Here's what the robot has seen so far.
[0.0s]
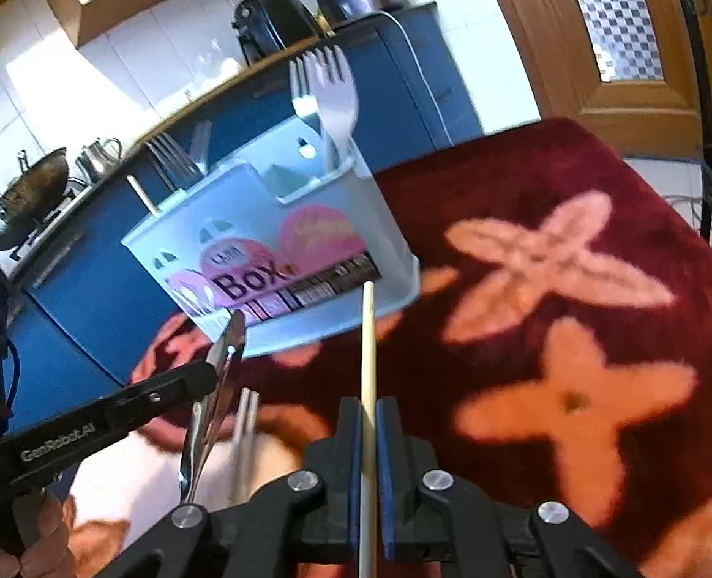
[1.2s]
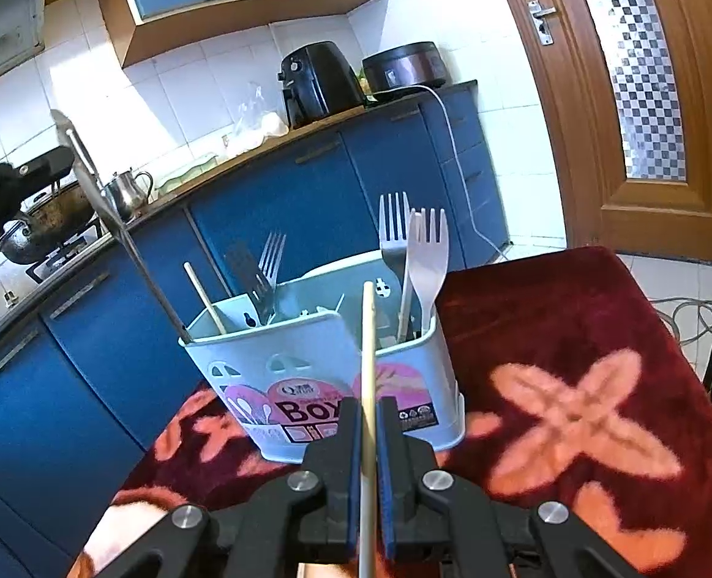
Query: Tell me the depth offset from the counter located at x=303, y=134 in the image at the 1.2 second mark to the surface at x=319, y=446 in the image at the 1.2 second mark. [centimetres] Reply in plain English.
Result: My estimate is -77 cm.
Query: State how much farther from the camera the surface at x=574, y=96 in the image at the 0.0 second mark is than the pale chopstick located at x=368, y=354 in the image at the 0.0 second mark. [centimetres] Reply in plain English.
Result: Estimated 97 cm.
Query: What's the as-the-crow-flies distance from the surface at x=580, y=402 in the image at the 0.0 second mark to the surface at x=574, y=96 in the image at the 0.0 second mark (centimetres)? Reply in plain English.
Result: Around 145 cm, point to point.
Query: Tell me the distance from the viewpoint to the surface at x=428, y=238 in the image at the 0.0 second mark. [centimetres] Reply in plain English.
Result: Looks like 31 cm.
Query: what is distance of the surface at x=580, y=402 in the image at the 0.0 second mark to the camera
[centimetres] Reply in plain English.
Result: Depth: 14 cm.
